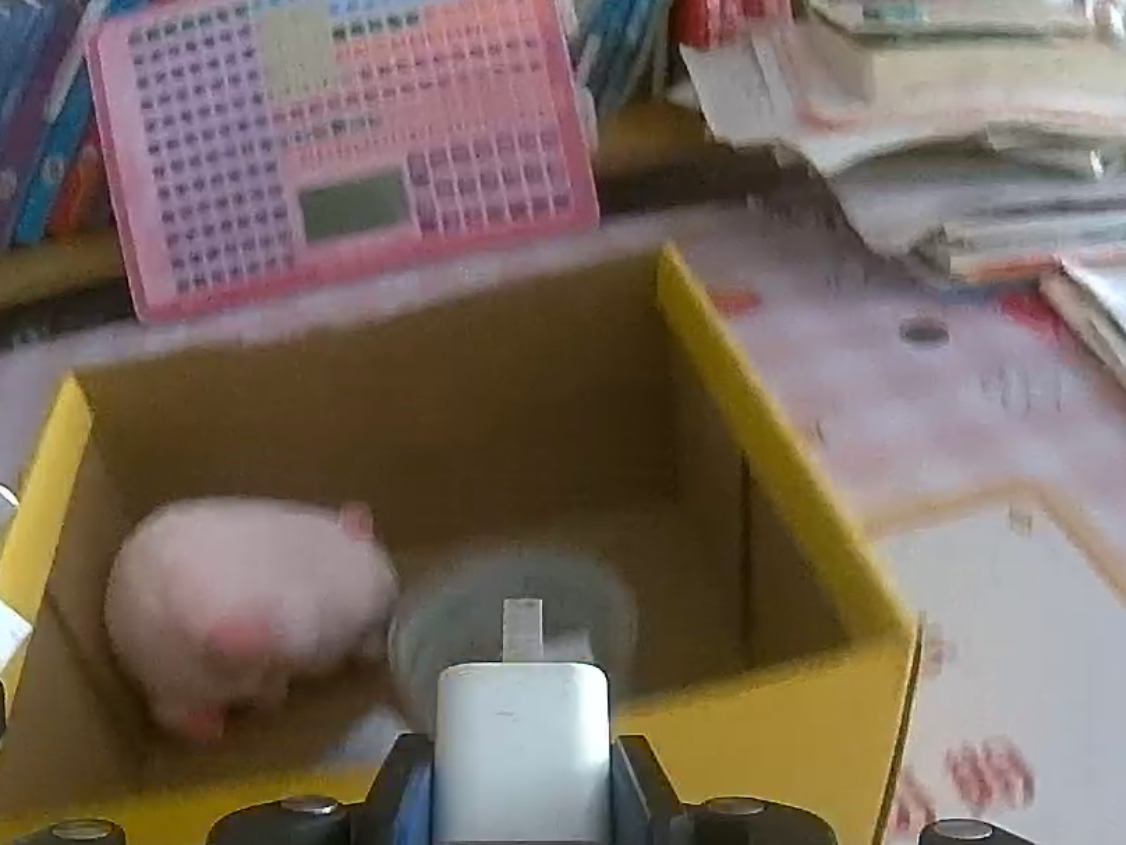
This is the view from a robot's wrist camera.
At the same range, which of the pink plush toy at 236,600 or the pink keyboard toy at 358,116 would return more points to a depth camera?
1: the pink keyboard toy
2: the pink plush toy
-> 1
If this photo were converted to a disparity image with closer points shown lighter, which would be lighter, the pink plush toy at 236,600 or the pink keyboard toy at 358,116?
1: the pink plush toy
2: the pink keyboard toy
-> 1
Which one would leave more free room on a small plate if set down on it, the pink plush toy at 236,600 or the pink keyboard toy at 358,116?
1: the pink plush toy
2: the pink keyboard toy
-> 1
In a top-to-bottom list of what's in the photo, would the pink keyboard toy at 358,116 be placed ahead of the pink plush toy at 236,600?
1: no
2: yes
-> 2
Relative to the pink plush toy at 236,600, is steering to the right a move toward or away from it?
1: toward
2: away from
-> 2
